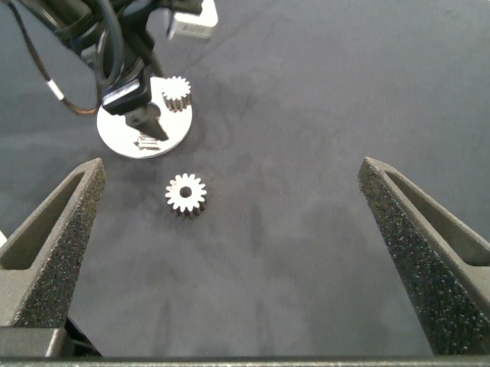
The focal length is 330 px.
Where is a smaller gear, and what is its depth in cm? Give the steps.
Position in the image: (187, 189)
Opposite edges: (184, 216), (188, 176)
Apparent size = sqrt((188 - 184)^2 + (216 - 176)^2) = 40 px
Real size ≈ 5.2 cm
Depth = focal length * real size / apparent size = 330 * 5.2 / 40 = 42.9 cm
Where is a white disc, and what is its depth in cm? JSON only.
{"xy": [120, 137], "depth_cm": 46.7}
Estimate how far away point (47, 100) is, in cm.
51.0
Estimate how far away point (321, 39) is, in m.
0.53
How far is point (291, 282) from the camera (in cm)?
38.8
